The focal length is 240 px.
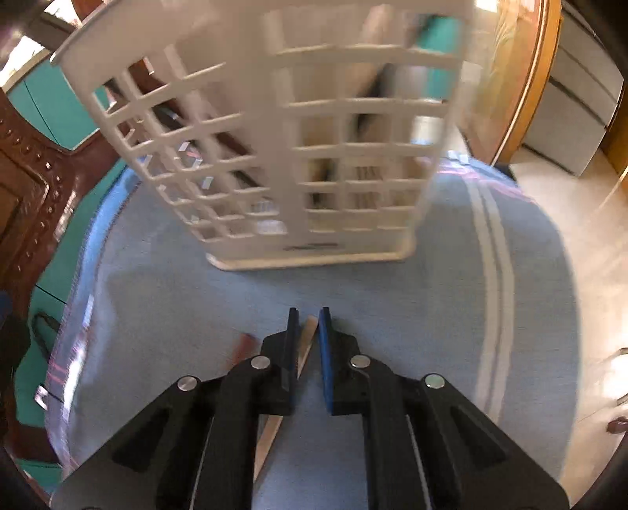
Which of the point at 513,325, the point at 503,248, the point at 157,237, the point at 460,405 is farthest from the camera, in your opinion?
the point at 157,237

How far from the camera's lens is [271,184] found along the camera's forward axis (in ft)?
0.278

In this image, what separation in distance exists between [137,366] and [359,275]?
172 mm

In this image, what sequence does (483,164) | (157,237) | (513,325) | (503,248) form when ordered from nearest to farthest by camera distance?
(513,325) → (503,248) → (157,237) → (483,164)

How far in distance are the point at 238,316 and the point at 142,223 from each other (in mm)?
126

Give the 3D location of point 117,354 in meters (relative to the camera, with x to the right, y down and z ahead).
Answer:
(-0.150, 0.077, 0.130)

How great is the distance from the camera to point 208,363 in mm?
131

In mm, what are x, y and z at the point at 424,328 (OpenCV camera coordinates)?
(67, 43, 126)

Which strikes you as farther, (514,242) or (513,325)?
(514,242)

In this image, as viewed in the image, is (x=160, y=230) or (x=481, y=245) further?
(x=160, y=230)

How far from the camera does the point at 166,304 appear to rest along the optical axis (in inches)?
5.94

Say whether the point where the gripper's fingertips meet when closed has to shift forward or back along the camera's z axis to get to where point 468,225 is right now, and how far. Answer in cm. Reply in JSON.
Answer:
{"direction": "forward", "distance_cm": 2.0}

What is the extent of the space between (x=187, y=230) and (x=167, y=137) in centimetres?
13.1

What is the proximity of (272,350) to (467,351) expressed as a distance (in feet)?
0.368

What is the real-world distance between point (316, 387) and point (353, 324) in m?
0.042

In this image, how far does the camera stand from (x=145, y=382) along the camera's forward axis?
123 millimetres

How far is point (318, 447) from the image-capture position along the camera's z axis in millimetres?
101

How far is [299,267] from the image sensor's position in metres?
0.157

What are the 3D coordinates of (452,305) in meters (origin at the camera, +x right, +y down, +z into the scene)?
(0.087, 0.031, 0.128)

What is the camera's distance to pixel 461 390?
103 mm

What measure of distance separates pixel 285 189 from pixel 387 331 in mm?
97

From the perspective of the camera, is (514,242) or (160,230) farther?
(160,230)

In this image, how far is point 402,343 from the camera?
0.125m

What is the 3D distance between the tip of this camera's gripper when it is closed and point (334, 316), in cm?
1.6

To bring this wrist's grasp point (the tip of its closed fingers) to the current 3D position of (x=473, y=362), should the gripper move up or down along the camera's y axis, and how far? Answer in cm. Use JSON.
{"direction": "down", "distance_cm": 2.7}

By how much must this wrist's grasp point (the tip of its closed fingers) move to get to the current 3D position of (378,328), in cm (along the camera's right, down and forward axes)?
(3.8, 0.6, 0.2)

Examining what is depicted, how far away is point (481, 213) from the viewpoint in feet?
0.499
